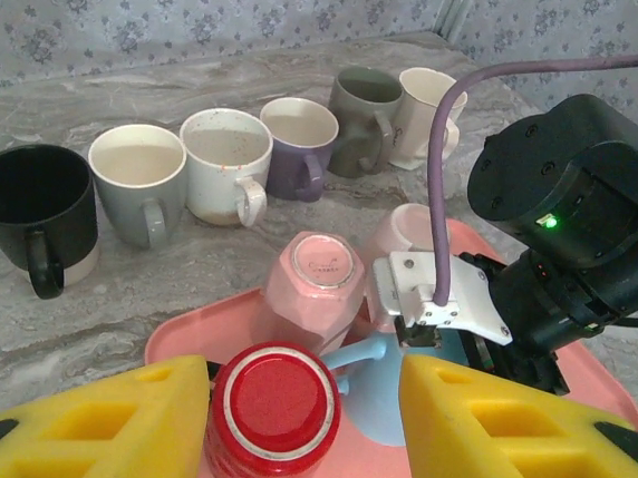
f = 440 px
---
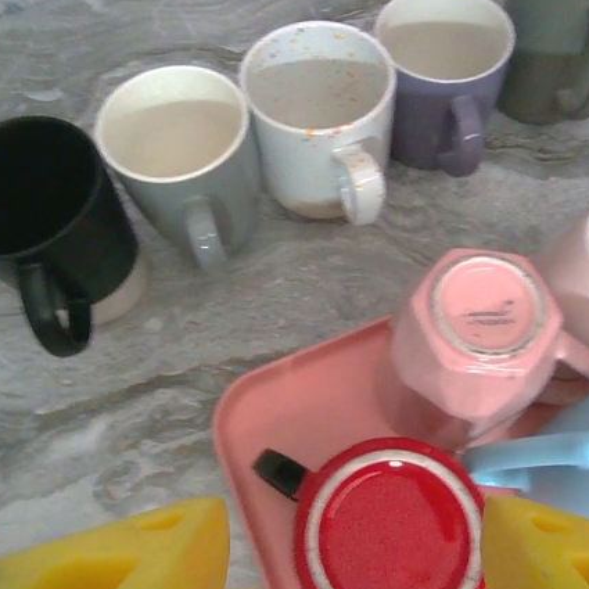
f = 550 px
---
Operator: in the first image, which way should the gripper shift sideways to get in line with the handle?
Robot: left
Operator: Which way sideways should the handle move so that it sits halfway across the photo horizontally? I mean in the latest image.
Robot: right
